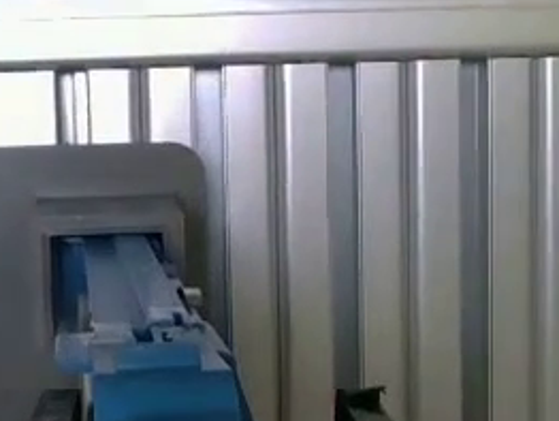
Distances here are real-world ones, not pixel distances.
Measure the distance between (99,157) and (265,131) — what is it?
5.1 centimetres

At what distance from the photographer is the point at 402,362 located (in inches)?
10.58

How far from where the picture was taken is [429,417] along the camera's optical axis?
27.1cm

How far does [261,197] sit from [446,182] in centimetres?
5.7

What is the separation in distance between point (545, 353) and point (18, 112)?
0.18 metres

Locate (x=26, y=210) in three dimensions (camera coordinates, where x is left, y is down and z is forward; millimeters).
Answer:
(70, 0, 228)

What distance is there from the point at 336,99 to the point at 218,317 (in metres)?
0.07

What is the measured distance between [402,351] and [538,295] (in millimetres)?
46

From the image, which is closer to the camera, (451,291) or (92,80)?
(92,80)

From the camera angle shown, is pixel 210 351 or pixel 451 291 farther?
pixel 451 291

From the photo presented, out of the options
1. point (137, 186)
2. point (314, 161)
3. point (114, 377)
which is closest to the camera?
point (114, 377)

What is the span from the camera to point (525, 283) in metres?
0.28

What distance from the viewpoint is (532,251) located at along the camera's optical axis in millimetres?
276

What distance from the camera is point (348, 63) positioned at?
0.26 metres

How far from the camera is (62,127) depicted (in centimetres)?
24.0

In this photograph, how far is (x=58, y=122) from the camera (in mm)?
239

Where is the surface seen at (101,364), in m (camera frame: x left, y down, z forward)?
(0.027, 0.023, 0.126)

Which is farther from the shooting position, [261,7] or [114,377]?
[261,7]

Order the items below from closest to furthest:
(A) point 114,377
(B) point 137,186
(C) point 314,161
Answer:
(A) point 114,377 → (B) point 137,186 → (C) point 314,161

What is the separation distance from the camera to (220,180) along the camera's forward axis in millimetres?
252

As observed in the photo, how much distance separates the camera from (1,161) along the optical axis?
0.23 meters

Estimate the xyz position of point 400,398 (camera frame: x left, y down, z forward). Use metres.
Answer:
(-0.035, 0.056, 0.269)

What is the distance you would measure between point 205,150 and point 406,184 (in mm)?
62
